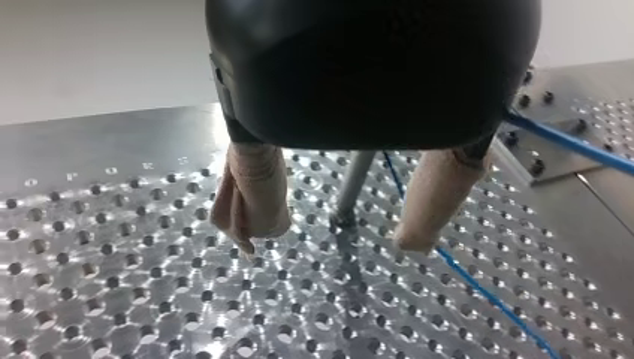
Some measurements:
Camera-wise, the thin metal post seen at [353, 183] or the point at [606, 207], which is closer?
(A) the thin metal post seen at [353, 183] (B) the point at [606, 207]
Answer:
A
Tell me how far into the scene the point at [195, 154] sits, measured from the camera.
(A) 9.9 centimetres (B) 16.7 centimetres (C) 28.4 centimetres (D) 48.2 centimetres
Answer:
C
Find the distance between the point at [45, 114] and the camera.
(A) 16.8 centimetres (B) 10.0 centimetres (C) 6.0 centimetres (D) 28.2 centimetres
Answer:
D
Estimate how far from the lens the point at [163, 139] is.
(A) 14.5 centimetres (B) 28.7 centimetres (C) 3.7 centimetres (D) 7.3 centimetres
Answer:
B
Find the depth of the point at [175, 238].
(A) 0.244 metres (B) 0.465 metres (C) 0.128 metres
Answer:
A
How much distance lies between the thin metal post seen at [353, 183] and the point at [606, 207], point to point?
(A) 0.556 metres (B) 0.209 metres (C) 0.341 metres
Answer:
B
